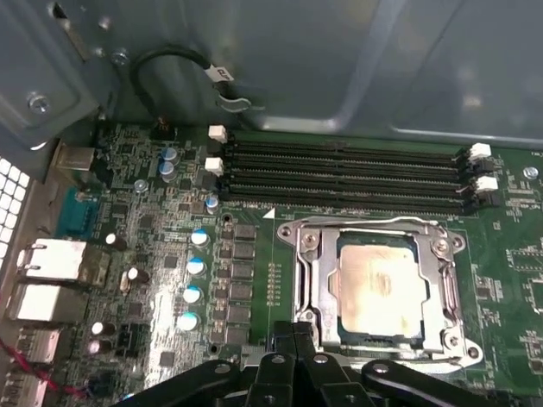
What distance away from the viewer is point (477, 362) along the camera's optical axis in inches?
6.52

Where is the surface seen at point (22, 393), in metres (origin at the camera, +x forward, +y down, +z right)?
(0.139, 0.079, -0.103)

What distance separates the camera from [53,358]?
14.4cm

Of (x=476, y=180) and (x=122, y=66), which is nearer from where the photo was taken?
(x=122, y=66)

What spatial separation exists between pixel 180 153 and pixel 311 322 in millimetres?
118

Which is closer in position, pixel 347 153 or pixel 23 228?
pixel 23 228

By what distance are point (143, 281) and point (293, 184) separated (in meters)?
0.09

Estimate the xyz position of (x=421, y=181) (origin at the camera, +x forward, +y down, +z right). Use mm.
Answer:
(199, -13, 87)

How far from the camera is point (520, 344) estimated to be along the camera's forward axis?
17.0cm

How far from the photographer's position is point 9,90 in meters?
0.12

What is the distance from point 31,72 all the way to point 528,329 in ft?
0.81

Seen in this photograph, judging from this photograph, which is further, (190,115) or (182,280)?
(190,115)

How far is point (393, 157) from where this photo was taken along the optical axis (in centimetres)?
20.0

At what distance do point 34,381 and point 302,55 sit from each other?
183mm

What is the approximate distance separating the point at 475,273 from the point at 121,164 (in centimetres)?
20.4

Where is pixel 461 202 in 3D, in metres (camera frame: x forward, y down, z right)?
(0.191, -0.001, 0.106)

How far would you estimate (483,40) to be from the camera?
14.1 cm

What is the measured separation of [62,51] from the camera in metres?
0.12

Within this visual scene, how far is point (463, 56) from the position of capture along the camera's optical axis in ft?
0.49

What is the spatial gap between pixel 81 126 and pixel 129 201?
0.05 meters

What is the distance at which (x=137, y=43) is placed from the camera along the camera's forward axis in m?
0.15
